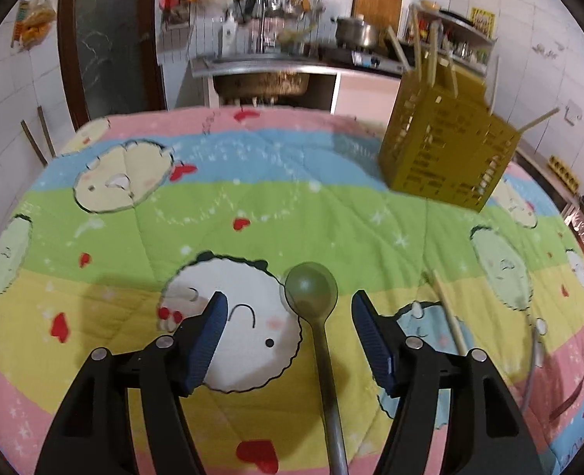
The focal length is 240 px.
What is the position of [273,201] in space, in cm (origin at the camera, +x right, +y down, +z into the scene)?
(-1.7, -3.3, 21.6)

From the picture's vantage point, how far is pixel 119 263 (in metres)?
0.154

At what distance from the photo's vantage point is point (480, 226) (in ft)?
0.751

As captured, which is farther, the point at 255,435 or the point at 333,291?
the point at 333,291

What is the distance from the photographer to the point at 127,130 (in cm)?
29.3

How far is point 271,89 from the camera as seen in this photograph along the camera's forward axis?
90.5 centimetres

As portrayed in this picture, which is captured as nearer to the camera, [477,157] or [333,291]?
[333,291]

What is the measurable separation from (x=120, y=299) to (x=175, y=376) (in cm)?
11.4

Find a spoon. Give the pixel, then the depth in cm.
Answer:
(319, 327), 14.7 cm

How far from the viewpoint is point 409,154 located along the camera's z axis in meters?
0.219

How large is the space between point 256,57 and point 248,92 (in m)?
0.278

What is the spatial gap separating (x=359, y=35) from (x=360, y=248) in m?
1.308

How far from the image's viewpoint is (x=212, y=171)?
0.773 ft

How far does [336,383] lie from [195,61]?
4.396 ft

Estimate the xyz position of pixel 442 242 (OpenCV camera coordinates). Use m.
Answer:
(0.149, 0.005, 0.203)

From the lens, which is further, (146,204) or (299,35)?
(299,35)

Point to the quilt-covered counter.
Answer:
(95, 284)

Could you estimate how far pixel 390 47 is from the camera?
106.5 centimetres

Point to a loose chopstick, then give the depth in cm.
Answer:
(449, 311), 15.5 cm

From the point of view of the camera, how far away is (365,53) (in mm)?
905
